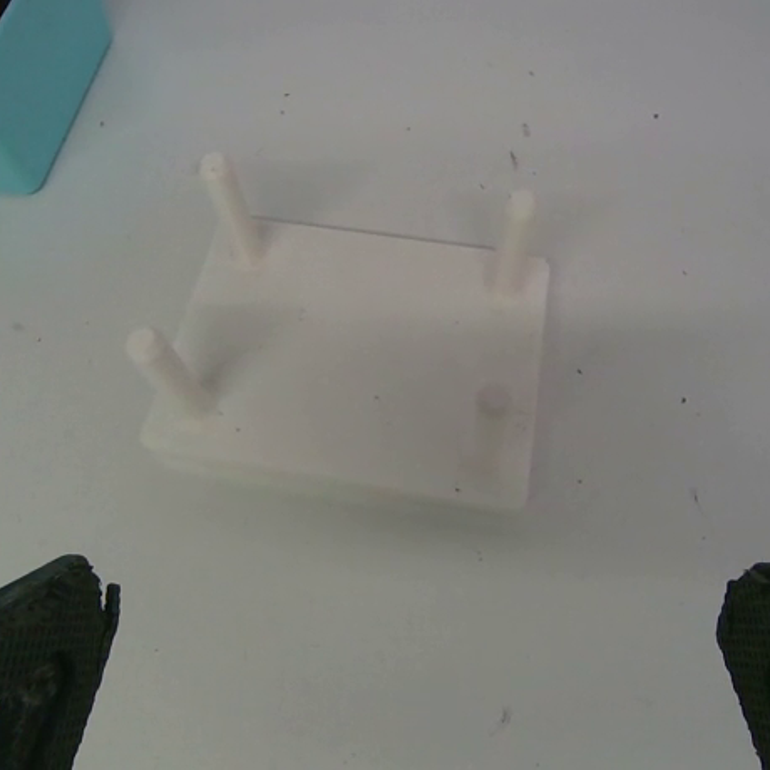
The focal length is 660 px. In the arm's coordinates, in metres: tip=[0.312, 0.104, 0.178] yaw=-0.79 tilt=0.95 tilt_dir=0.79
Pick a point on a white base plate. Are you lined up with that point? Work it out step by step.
White base plate: at (345, 355)
Spot straight below the gripper: (420, 671)
Error right in the picture ≈ -0.031 m
Error up in the picture ≈ 0.129 m
Picture right, in the arm's axes = (cos(yaw), sin(yaw)) = (cos(-0.79), sin(-0.79)) = (0.704, -0.710)
Picture up, in the arm's axes = (-sin(yaw), cos(yaw)) = (0.710, 0.704)
Move = error right × picture right + error up × picture up = -0.031 × (0.704, -0.710) + 0.129 × (0.710, 0.704) = (0.070, 0.113) m
Target = tip + move = (0.312, 0.104) + (0.070, 0.113) = (0.382, 0.217) m
Distance to move = √(0.070² + 0.113²) = 0.133 m
Lined up (within 0.02 m)? 0.133 ≥ 0.02, so no
